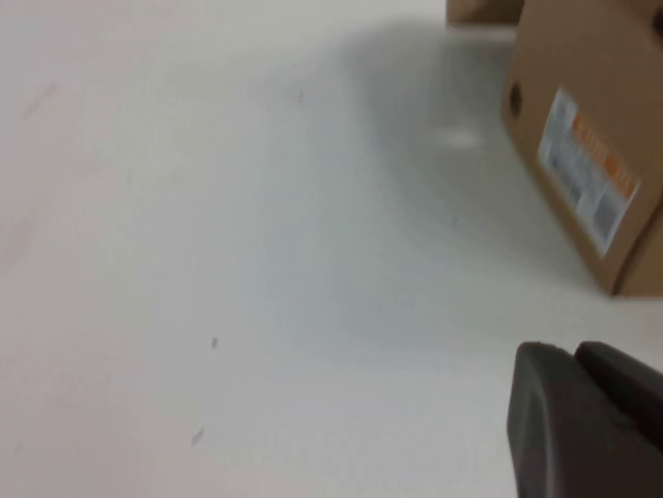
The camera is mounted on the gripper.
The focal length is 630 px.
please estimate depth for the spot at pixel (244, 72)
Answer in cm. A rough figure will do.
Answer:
Close to 52 centimetres.
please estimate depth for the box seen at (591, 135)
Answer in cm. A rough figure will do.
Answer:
Close to 34 centimetres.
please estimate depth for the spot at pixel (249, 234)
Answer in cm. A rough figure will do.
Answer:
Close to 36 centimetres.
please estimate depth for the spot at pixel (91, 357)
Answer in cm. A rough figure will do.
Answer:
Close to 28 centimetres.
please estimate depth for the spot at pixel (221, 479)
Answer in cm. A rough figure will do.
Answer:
Close to 24 centimetres.
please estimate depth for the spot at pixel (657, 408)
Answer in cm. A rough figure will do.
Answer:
Close to 9 centimetres.
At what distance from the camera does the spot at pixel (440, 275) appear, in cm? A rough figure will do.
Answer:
About 34 centimetres.
